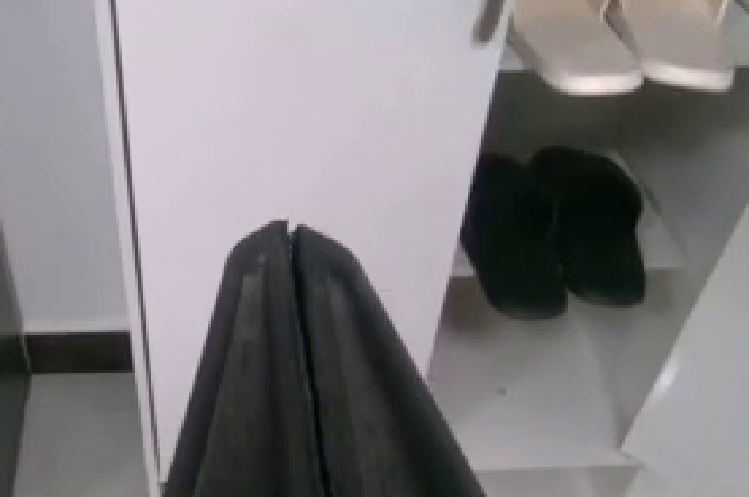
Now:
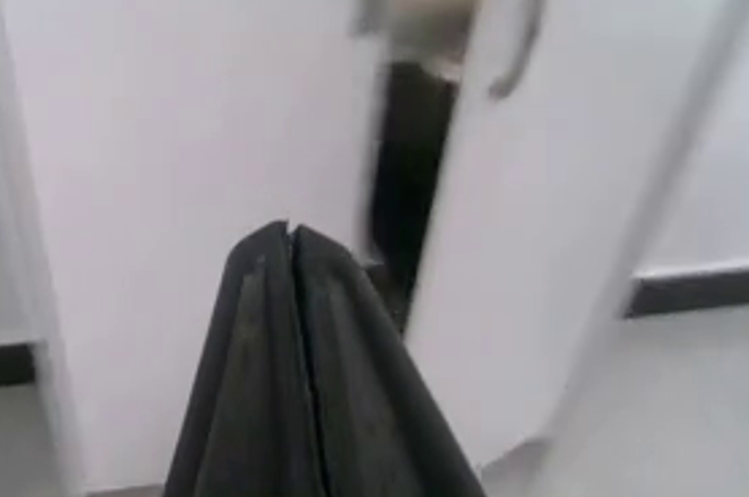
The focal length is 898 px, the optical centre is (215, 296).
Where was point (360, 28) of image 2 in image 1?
[480, 33]
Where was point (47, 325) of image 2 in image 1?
[142, 314]
